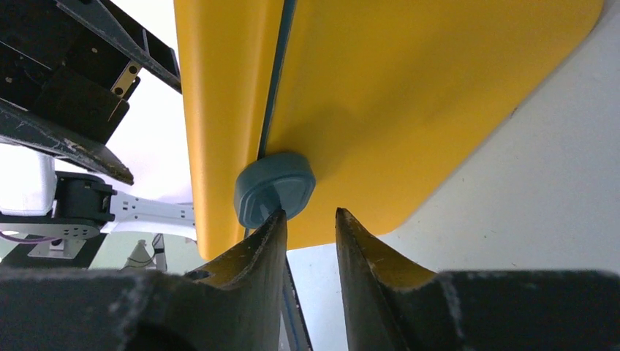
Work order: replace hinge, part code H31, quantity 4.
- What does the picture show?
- Dark gripper fingers are close to a rounded teal-grey knob on a yellow-orange object, with black mechanical parts at the left and a pale surface at the right.
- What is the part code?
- The part code is H31.
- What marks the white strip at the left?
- A row of small holes
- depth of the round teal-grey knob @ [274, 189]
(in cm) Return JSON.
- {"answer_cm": 12.8}
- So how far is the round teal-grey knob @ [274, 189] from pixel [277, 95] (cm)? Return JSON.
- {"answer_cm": 4.0}
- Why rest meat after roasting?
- Resting lets the juices settle back through the meat so it stays moist when cut.
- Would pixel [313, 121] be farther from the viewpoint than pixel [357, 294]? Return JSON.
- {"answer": true}
